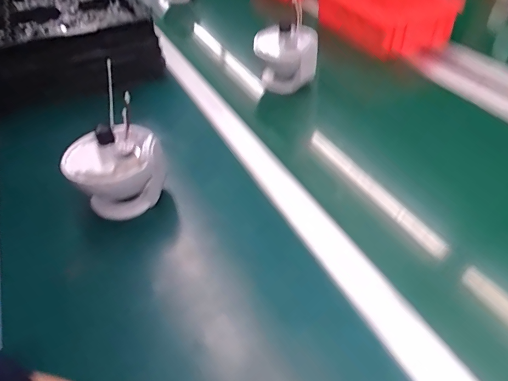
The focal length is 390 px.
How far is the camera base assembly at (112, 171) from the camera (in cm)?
52.7
